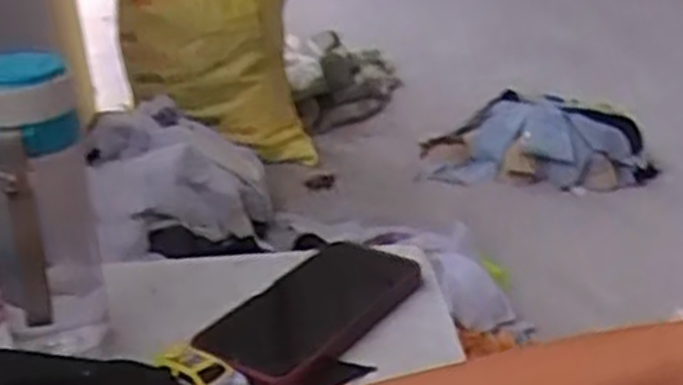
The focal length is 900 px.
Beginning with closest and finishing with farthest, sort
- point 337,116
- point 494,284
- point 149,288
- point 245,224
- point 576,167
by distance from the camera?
1. point 149,288
2. point 494,284
3. point 245,224
4. point 576,167
5. point 337,116

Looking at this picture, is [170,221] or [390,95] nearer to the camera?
[170,221]

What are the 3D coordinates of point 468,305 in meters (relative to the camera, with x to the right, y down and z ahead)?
(0.184, 0.163, 1.293)

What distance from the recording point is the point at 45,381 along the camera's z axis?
0.50m

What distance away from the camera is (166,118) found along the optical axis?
1.69 meters

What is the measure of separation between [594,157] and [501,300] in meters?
0.53

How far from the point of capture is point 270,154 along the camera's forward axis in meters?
1.94

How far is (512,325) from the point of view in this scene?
4.306ft

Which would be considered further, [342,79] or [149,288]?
[342,79]

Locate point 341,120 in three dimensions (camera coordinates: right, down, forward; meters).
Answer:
(0.000, -0.172, 2.132)

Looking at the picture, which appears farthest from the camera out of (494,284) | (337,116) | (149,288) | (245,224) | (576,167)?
(337,116)

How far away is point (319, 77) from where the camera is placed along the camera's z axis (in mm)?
2223

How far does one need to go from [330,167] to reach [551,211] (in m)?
0.57

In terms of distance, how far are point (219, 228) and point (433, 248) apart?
1.164ft

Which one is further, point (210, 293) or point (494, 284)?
point (494, 284)

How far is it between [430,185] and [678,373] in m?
1.41

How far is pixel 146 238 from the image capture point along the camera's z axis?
1.33 meters

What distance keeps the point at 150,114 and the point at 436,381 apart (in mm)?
1400

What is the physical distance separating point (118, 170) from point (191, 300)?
806 millimetres

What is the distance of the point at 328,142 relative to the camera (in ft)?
6.74

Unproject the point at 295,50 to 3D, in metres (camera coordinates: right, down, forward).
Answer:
(-0.117, -0.364, 2.311)

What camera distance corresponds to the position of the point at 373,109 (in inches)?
87.53

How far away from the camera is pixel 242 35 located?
189.2cm
